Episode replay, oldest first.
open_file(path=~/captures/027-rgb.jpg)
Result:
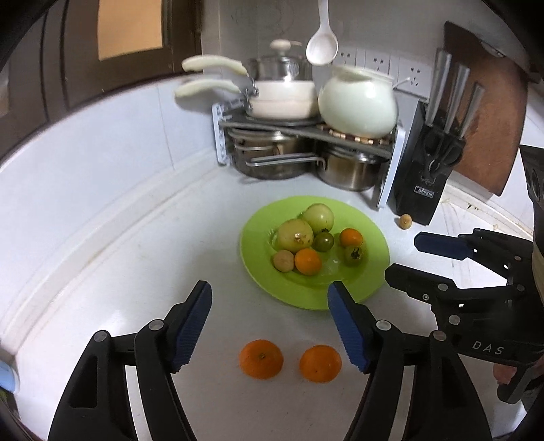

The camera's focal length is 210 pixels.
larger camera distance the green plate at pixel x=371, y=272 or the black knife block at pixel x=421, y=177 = The black knife block.
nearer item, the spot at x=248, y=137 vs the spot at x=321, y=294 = The spot at x=321, y=294.
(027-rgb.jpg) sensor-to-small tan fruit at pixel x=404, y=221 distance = 32.9 cm.
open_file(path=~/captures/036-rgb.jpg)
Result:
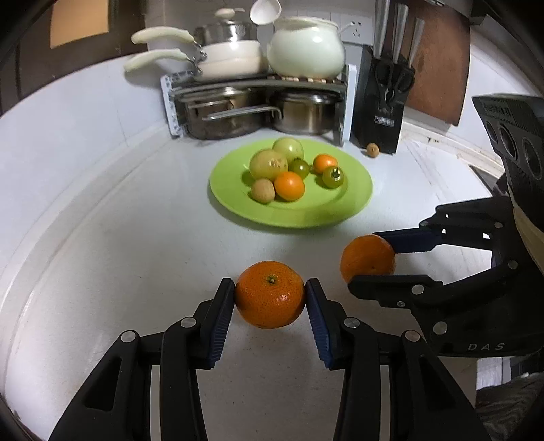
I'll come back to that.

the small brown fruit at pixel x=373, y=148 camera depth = 33.8 cm.
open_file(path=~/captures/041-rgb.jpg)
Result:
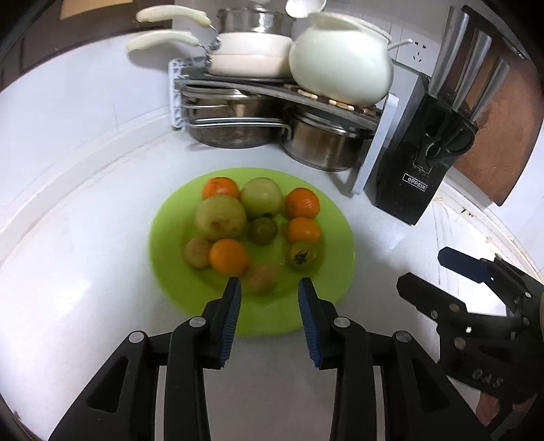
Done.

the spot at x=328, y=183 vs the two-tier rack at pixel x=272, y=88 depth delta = 7.4 cm.
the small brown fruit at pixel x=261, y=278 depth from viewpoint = 17.2 cm.
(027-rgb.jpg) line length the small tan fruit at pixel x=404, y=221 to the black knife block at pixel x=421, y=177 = 9.1 cm.
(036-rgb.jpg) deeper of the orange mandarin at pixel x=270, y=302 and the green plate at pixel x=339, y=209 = The green plate.
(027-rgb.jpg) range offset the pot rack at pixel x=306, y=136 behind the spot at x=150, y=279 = 8.7 cm.
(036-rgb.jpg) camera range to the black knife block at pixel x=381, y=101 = 30.4 cm.
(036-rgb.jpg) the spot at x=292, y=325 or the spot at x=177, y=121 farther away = The spot at x=177, y=121.
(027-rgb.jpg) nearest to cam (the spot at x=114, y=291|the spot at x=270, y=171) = The spot at x=114, y=291.
